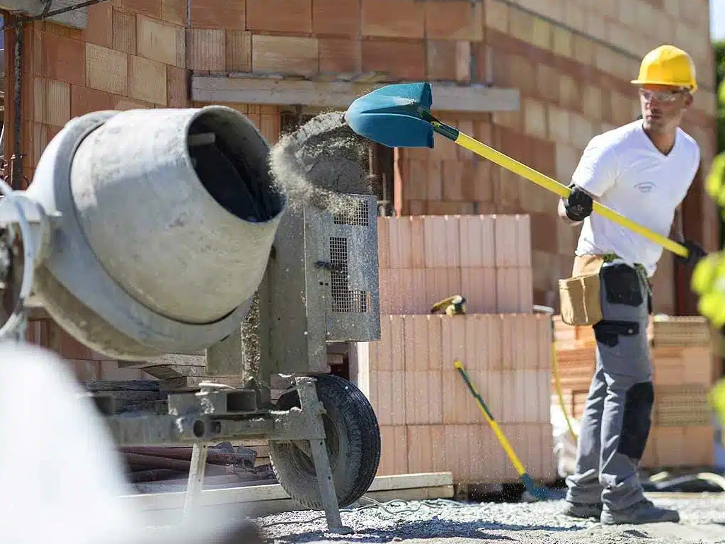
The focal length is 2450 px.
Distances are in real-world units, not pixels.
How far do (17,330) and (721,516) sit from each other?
6.39 metres

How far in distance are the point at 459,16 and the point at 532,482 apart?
21.7ft

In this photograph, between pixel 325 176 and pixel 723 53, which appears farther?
pixel 723 53

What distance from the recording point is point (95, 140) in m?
7.78

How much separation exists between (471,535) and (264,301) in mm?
1330

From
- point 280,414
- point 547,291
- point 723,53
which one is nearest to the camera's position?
point 280,414

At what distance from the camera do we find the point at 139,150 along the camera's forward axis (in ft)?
24.9

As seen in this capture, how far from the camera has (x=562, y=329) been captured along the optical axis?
56.0 feet

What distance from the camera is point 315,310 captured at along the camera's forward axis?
9.16 metres

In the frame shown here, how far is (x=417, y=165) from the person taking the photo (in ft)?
61.0

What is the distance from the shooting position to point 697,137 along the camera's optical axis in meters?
24.8

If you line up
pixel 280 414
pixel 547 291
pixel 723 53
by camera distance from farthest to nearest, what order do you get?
pixel 723 53
pixel 547 291
pixel 280 414

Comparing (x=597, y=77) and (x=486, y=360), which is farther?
(x=597, y=77)

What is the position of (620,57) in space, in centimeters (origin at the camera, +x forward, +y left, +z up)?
(2267, -239, 198)

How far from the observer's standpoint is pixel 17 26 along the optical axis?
50.3 feet

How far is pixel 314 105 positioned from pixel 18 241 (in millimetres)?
11104

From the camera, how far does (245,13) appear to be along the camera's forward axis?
17.9 meters

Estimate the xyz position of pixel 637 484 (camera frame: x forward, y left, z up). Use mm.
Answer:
(11194, -1256, -972)

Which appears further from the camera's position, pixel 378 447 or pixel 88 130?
pixel 378 447

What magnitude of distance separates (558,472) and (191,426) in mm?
7796

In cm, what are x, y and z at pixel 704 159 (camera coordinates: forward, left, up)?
(2445, -341, 113)

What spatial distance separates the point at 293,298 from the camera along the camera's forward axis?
30.0 feet

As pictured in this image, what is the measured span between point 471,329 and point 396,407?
66 centimetres
